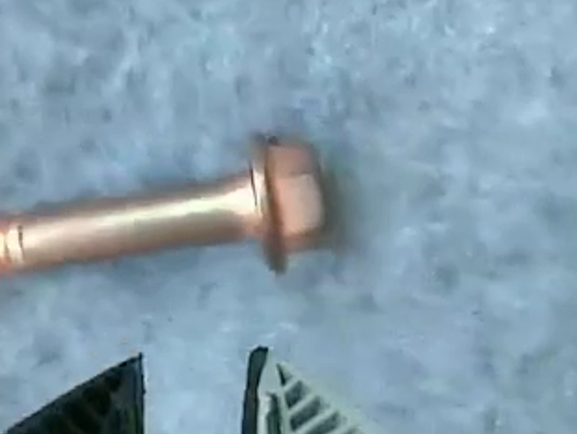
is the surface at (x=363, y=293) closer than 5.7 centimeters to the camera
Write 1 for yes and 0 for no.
0
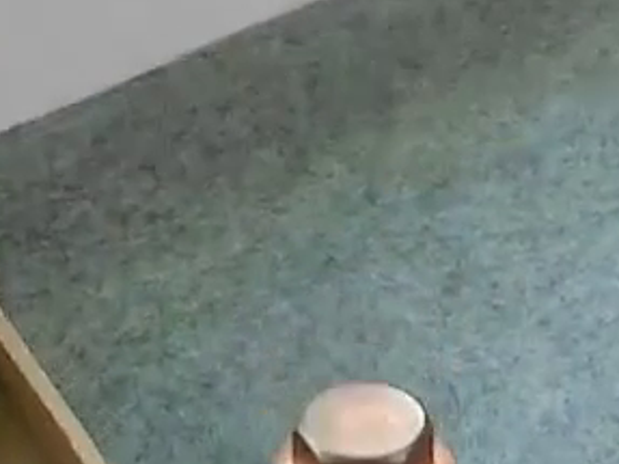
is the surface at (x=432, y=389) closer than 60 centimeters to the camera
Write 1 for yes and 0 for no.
1
